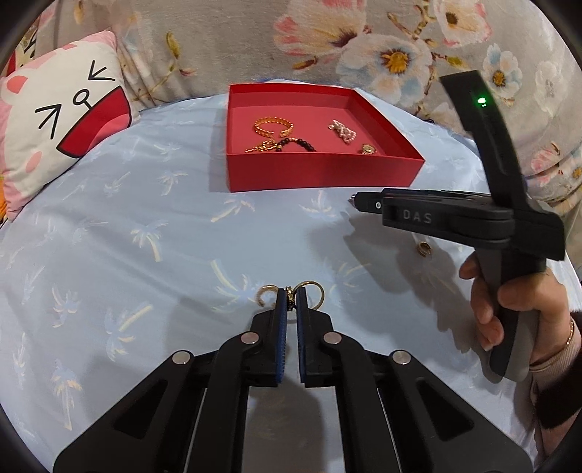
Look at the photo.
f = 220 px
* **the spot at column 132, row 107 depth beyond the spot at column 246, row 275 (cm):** 17.9
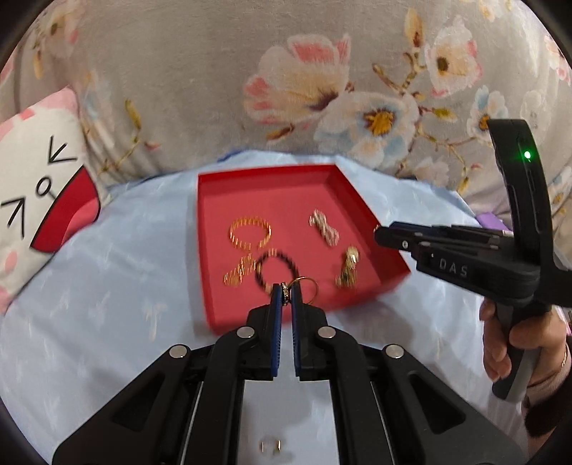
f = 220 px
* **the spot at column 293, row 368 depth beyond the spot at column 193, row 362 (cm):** 12.5
